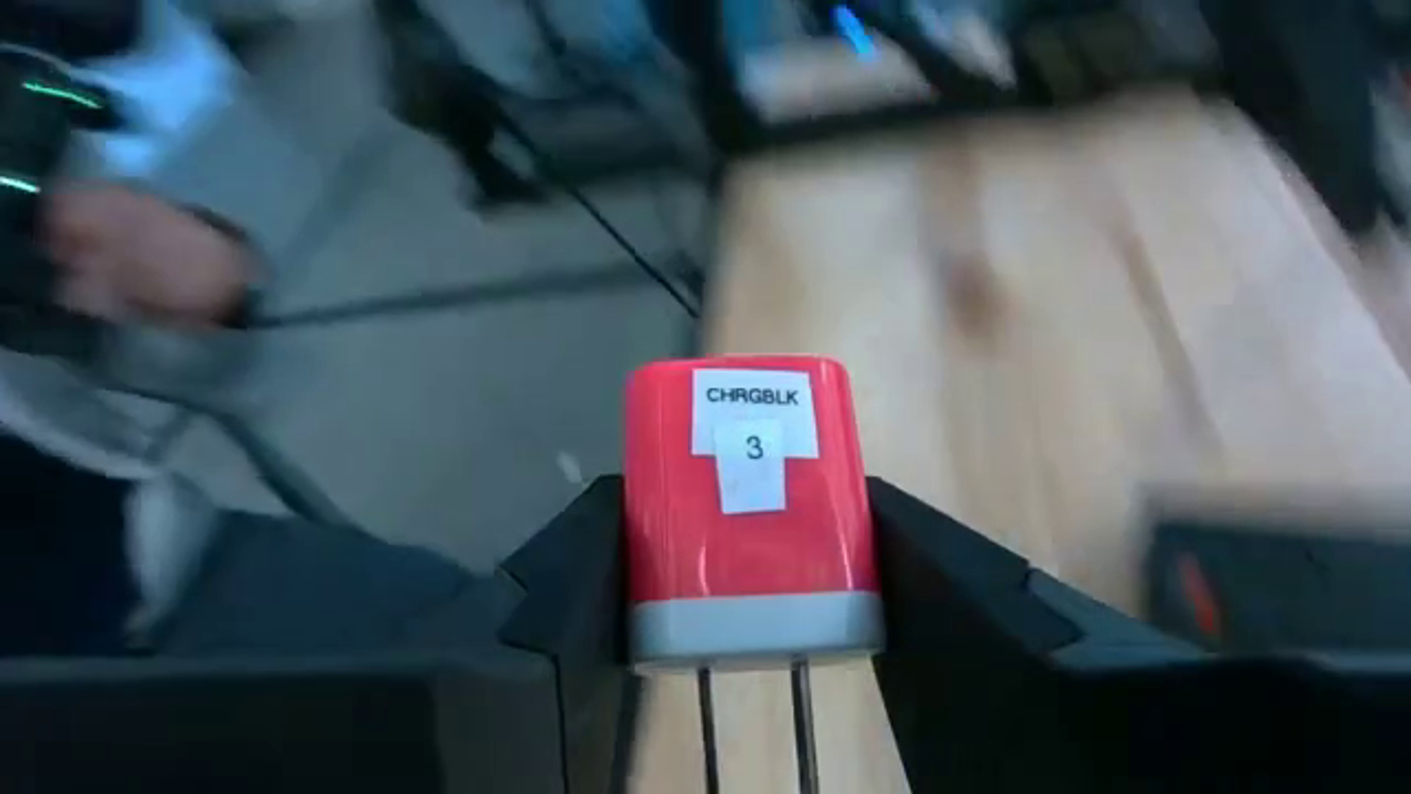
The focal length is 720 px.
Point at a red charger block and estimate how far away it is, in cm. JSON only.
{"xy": [752, 570], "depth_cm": 8.6}
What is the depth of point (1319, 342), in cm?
38.7
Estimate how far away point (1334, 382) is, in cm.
37.1
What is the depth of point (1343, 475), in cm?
34.2
